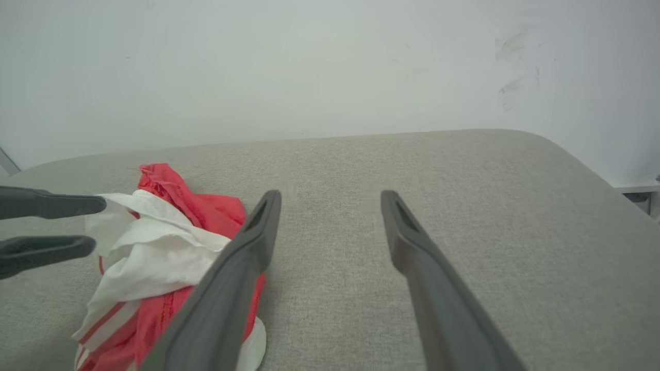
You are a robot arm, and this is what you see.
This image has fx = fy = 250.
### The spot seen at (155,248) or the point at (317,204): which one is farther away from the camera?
the point at (317,204)

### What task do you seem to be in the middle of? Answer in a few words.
Handling red and white cloth

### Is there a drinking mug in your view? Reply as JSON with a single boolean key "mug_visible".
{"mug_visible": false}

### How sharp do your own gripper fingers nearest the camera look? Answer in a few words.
Blurry and out of focus

